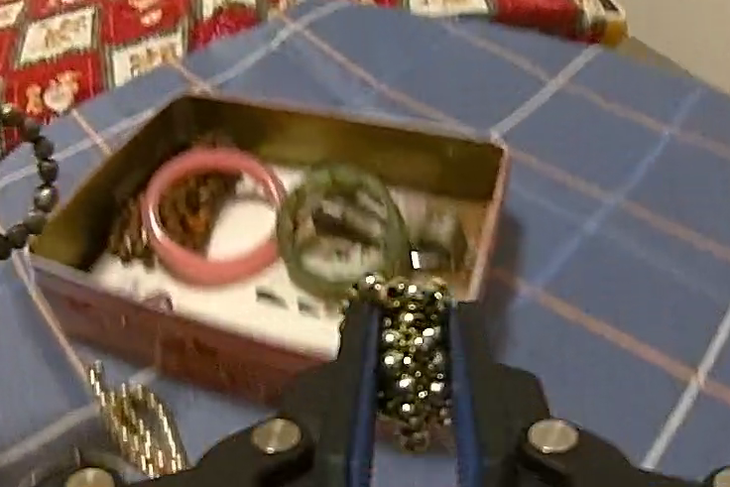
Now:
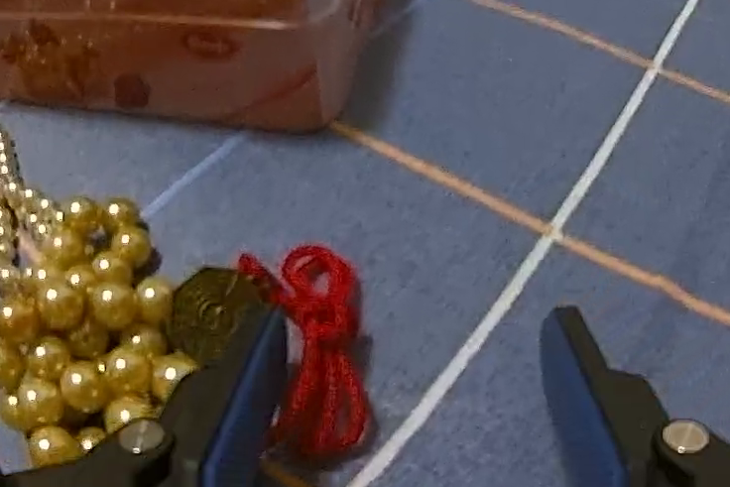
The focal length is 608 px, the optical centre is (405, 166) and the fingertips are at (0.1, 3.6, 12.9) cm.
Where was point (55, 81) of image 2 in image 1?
[209, 373]
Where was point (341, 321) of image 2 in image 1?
out of view
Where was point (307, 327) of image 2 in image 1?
out of view
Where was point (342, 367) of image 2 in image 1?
out of view
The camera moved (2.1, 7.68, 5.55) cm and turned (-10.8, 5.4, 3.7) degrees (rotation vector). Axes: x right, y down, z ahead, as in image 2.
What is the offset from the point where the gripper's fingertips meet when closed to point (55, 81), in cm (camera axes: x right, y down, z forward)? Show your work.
Match in image 1: (209, 373)
Lens distortion: too large to triangulate
Depth by eye: about 18.2 cm
Right of the camera: about -12.0 cm
Down from the camera: about -2.9 cm
From the fingertips = (right, down, depth) - fingertips = (-12.0, -2.9, 18.2) - (0.1, 3.6, 12.9) = (-12.1, -6.5, 5.3) cm
If I closed now, would that point be between the fingertips? no
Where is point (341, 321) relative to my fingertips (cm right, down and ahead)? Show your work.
Match in image 1: out of view, so can't triangulate
Depth by eye: about 13.1 cm
Right of the camera = (x - centre x) * depth / focal length = (341 - 405) * 13.1 / 608 = -1.4 cm
Down from the camera = (y - centre y) * depth / focal length = (321 - 166) * 13.1 / 608 = 3.3 cm
From the fingertips = (right, down, depth) - fingertips = (-1.4, 3.3, 13.1) - (0.1, 3.6, 12.9) = (-1.5, -0.3, 0.2) cm
If I closed now, would that point be between the fingertips? yes
